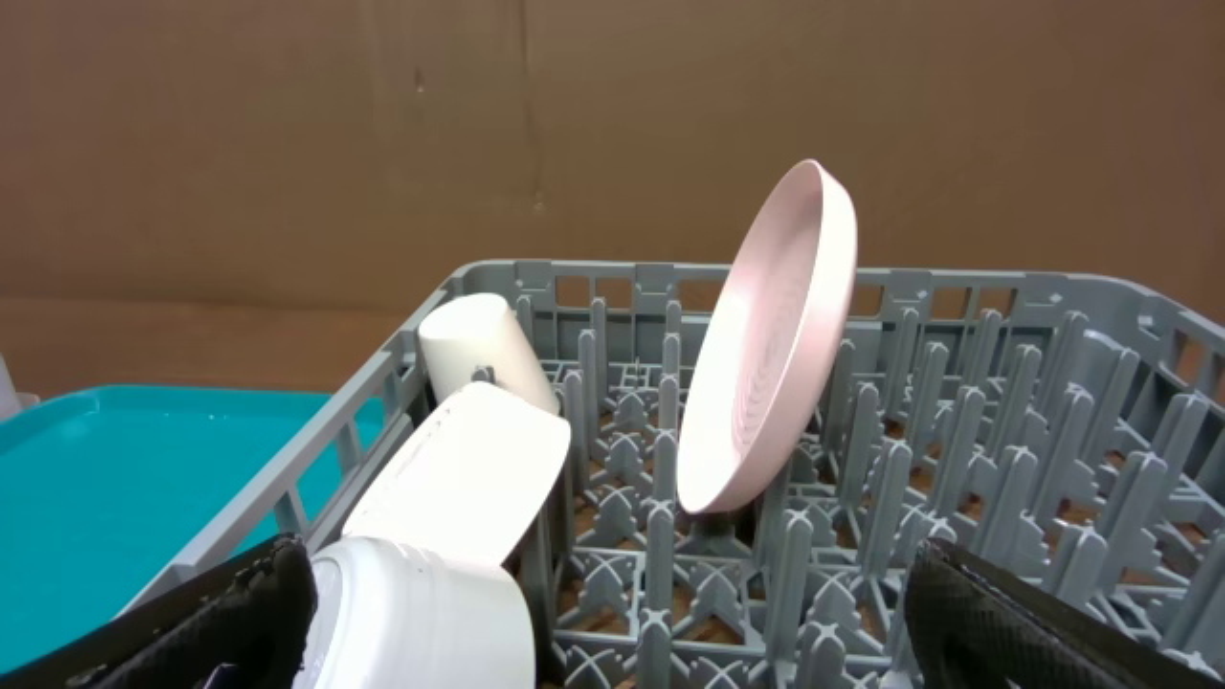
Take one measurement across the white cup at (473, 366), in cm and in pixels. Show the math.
Real span ≈ 6.4 cm
Edges: (432, 380), (531, 347)
Apparent span = √((531 - 432)² + (380 - 347)²) = 104 px
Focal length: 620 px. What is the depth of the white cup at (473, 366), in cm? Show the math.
Distance = focal length × real span / apparent span = 620 × 6.4 / 104 = 38.2 cm
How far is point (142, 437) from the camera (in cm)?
45.7
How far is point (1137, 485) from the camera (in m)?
0.269
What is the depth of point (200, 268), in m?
0.694
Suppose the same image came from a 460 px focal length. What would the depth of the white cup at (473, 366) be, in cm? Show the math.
Distance = focal length × real span / apparent span = 460 × 6.4 / 104 = 28.3 cm
